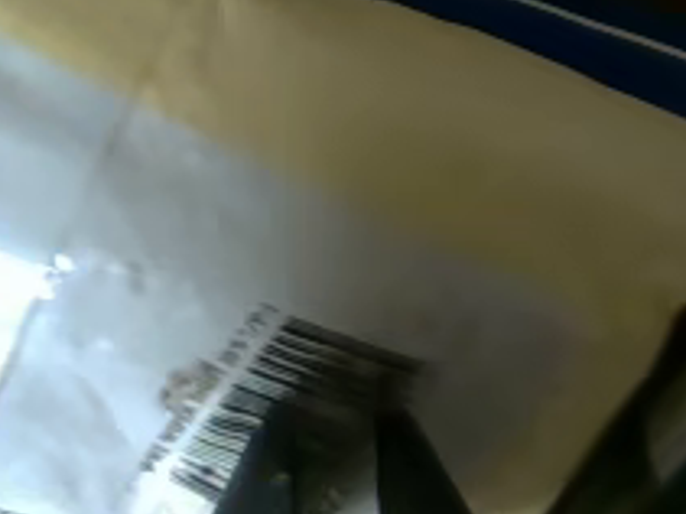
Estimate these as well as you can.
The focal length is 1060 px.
The photo places the surface at x=404, y=239 at a depth of 8.1 centimeters.
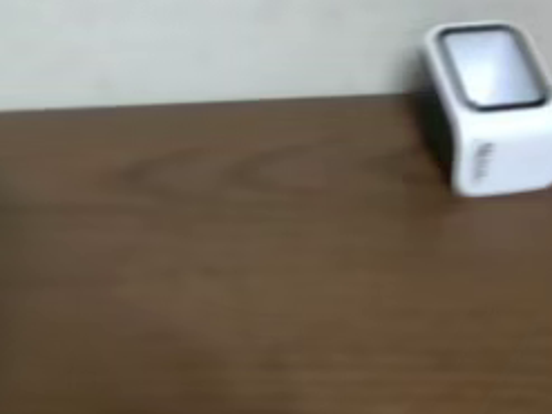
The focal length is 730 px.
The photo places the surface at x=483, y=48 at a depth of 55.2 centimeters.
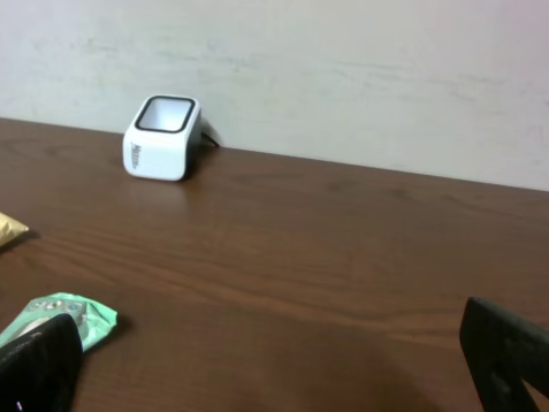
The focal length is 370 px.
The photo places the surface at x=376, y=161 at a depth of 59.5 centimeters.
